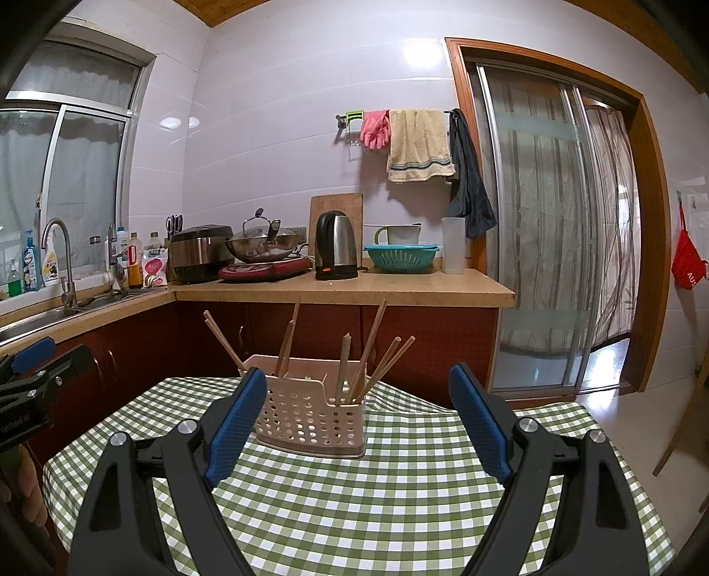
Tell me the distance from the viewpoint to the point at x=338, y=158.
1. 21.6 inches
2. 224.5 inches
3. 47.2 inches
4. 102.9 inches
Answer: 3
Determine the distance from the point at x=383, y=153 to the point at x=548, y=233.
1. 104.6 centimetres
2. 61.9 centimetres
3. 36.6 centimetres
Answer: 1
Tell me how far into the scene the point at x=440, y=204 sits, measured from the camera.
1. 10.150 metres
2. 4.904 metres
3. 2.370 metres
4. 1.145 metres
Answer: 4
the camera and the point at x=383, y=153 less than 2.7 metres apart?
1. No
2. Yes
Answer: 2
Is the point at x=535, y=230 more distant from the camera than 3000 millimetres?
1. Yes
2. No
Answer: 2
